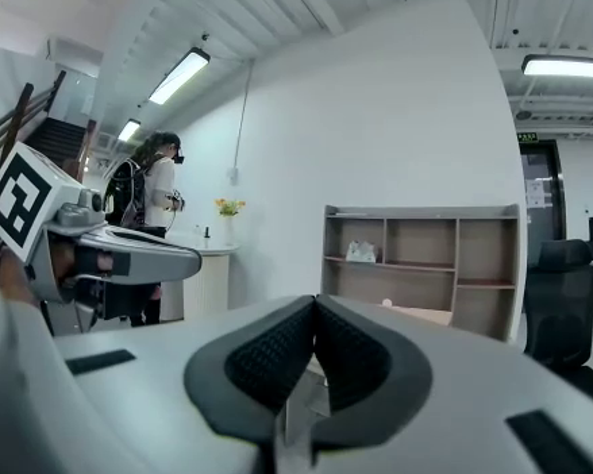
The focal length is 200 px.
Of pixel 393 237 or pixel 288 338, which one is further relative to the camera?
pixel 393 237

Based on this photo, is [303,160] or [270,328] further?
[303,160]

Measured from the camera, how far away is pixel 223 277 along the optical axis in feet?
4.395

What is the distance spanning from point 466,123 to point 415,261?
2.411 feet

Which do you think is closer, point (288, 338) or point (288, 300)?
point (288, 338)

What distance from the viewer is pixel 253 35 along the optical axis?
4.410ft

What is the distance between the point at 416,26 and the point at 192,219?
104.36 inches

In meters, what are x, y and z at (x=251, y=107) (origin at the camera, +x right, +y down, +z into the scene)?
(-0.437, -1.161, 1.617)

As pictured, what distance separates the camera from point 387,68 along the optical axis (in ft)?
2.936

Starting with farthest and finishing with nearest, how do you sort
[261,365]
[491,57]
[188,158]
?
[188,158] → [491,57] → [261,365]

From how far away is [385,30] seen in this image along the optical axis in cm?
86.1

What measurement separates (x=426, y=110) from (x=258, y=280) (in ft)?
5.066

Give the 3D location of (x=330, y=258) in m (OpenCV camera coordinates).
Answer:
(0.168, 0.111, 1.026)

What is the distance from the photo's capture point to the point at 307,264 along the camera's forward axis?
1.271 metres

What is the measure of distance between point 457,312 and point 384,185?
0.715 meters

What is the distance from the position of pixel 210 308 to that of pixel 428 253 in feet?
4.268

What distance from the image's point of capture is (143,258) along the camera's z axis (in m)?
0.146

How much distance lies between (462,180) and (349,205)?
0.599 metres

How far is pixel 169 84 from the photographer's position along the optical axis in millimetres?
1573

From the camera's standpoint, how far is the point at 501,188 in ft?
2.054

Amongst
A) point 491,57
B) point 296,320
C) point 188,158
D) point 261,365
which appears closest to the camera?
point 261,365

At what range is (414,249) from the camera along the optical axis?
2.920ft

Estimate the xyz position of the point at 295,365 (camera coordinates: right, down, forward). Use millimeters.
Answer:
(-2, 64, 97)
